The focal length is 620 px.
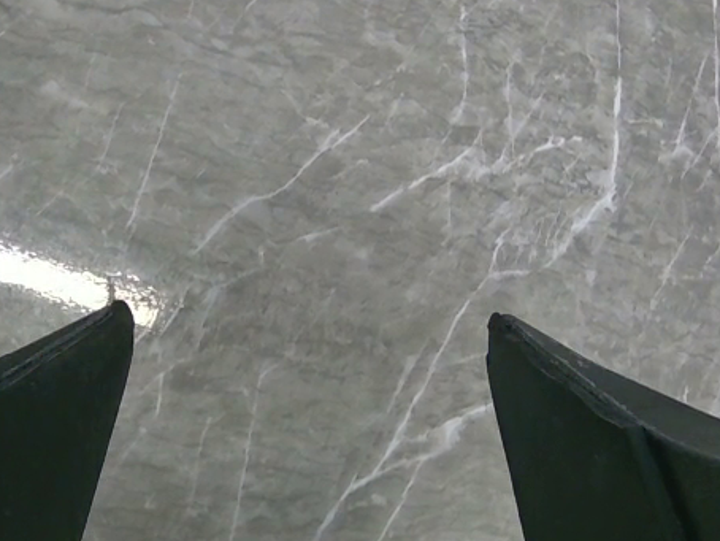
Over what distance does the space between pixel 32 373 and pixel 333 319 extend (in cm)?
23.7

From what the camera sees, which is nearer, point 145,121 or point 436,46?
point 145,121

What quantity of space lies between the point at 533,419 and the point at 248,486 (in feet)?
0.72

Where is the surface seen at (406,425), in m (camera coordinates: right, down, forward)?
(0.025, 0.084, 0.340)

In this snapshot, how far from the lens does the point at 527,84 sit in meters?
0.41

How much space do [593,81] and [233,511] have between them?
0.36 meters

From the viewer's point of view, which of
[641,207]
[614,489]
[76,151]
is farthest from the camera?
[641,207]

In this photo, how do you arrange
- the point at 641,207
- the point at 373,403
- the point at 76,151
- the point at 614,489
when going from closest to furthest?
the point at 614,489 < the point at 76,151 < the point at 373,403 < the point at 641,207

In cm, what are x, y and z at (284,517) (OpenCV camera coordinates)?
(-3.7, 12.2, 30.7)

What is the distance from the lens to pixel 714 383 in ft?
1.42

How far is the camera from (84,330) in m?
0.12

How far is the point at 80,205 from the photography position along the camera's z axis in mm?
293

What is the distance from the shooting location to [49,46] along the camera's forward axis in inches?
11.76

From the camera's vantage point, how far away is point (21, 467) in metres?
0.10

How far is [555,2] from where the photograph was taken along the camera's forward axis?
436 millimetres

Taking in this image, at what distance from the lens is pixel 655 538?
0.08m

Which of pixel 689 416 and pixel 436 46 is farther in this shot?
pixel 436 46

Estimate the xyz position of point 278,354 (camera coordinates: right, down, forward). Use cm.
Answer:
(-4.2, 4.3, 31.9)

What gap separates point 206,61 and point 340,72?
0.255 feet

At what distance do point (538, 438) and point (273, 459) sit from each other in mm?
218

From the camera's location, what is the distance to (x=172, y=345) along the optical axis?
0.30 m

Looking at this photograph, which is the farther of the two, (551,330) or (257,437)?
(551,330)

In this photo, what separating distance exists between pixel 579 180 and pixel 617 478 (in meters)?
0.36
